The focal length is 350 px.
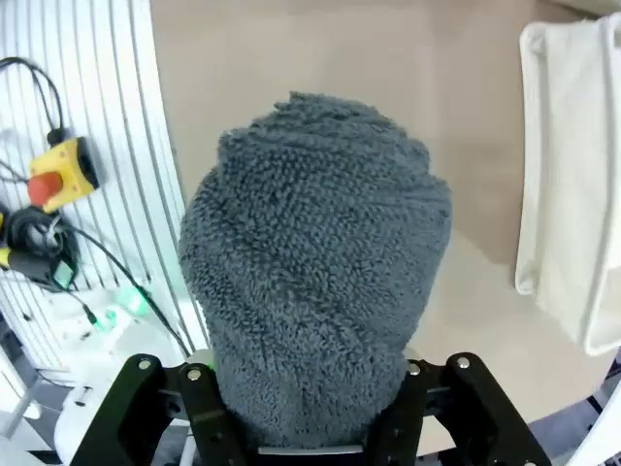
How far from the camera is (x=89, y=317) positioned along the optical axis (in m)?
0.453

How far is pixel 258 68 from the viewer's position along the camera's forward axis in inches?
9.93

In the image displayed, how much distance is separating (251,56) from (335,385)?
0.250 metres

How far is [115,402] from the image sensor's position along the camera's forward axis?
0.083 m

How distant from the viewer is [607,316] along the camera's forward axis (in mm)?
264

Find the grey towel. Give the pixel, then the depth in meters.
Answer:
[315,292], 0.083 meters

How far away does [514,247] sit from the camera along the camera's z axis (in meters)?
0.320

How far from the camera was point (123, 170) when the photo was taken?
0.416 meters

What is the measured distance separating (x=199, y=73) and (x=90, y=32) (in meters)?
0.257

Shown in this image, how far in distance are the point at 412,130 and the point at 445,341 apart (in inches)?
9.05

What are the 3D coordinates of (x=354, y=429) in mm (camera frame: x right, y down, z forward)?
(12, 53, 89)

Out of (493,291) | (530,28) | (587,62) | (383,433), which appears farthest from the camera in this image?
(493,291)

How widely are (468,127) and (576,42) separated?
0.414 ft

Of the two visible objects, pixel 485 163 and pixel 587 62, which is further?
pixel 485 163

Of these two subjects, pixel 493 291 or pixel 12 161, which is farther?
pixel 12 161

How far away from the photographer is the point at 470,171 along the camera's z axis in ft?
0.949

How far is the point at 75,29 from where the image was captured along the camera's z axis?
1.092 feet

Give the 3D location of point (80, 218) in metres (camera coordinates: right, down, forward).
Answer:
(-0.336, -0.030, 0.436)
